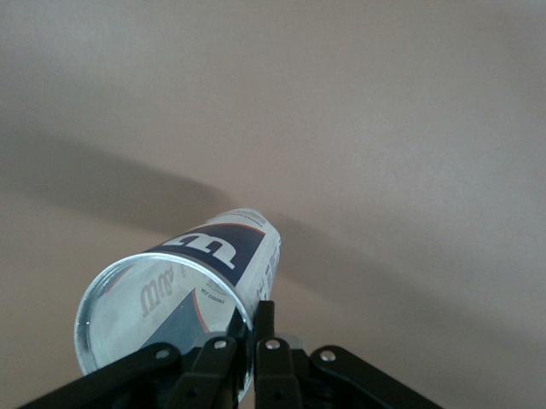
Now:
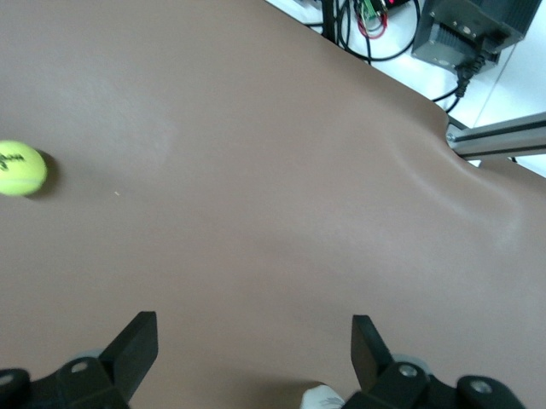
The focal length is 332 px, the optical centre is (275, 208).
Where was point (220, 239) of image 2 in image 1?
[128, 39]
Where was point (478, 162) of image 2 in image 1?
out of view
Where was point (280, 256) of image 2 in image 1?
[214, 63]
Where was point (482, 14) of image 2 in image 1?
out of view
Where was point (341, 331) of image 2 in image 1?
[307, 171]
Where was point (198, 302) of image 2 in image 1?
[109, 129]
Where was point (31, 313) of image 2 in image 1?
out of view
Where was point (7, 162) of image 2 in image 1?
out of view
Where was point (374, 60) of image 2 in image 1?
out of view
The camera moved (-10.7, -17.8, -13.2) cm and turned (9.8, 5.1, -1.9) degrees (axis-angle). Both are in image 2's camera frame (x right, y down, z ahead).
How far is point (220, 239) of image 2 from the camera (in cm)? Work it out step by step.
Match in image 1: (128, 39)
Lens distortion: small
Without the rotation = (128, 39) rotated by (-9.8, -5.1, 1.9) degrees = (108, 95)
Parallax in y = 95 - 239 = -144 px
Pixels from centre = 95 - 208 = -113 px
Depth = (focal length * move down - pixels from centre * move ahead) / parallax = (332 * (-17.8) - (-113) * (-13.2)) / (-144) = (-5909.6 - 1491.6) / (-144) = -7401.2 / (-144) = 51.4 cm
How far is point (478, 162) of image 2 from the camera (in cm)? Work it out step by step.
Match in image 1: out of view, so can't triangulate
Estimated depth ~ 55.1 cm
